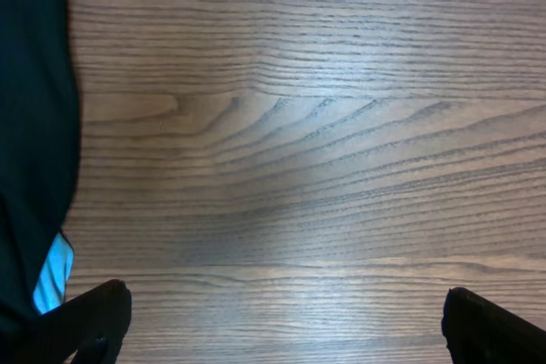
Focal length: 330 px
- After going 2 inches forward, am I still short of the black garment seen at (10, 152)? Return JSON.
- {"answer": true}
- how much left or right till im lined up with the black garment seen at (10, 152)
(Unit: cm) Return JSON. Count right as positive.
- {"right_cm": -16.6}
